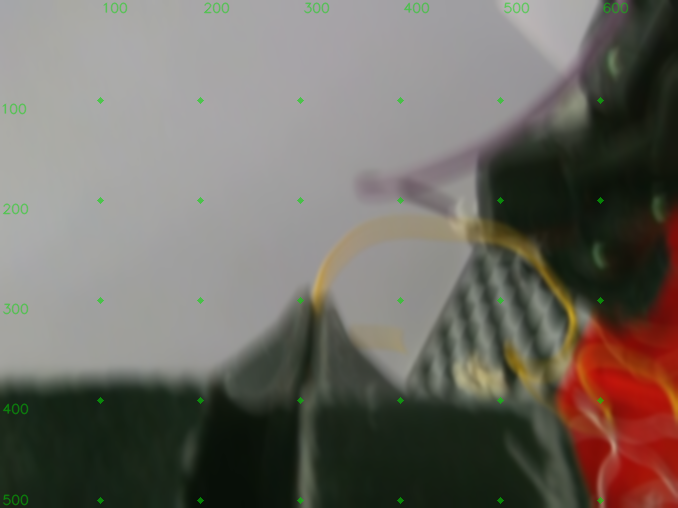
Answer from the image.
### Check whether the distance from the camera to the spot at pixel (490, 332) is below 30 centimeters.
No

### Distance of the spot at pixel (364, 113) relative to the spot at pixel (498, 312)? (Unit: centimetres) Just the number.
41.7

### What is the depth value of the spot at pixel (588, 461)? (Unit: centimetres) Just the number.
41.5

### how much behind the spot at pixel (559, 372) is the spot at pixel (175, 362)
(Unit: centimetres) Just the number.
17.3

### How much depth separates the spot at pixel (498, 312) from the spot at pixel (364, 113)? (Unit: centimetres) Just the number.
11.1

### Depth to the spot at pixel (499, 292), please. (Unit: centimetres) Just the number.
69.7

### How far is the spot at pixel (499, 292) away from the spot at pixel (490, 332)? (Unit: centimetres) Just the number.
7.5

